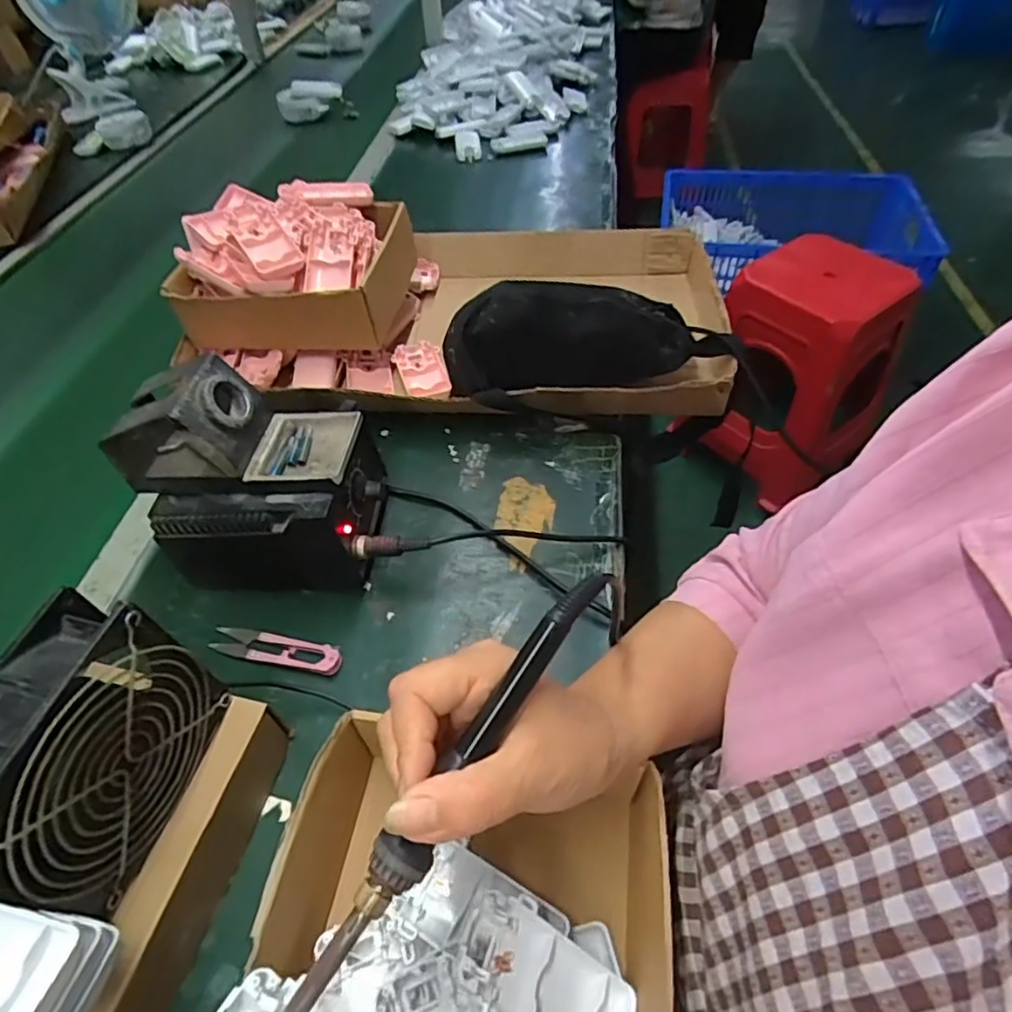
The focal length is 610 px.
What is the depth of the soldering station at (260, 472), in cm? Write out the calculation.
Opposite edges: (99, 447), (378, 449)
True size ≈ 21.1 cm
Apparent size = √((378 - 99)² + (449 - 447)²) = 279 px
Distance = focal length · true size / apparent size = 610 · 21.1 / 279 = 46.1 cm
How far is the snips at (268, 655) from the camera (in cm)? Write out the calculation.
Opposite edges: (211, 642), (341, 667)
True size ≈ 9.8 cm
Apparent size = √((341 - 211)² + (667 - 642)²) = 132 px
Distance = focal length · true size / apparent size = 610 · 9.8 / 132 = 45.3 cm
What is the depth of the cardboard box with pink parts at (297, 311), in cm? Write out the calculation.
Opposite edges: (183, 332), (417, 257)
True size ≈ 26.2 cm
Apparent size = √((417 - 183)² + (332 - 257)²) = 246 px
Distance = focal length · true size / apparent size = 610 · 26.2 / 246 = 65.0 cm
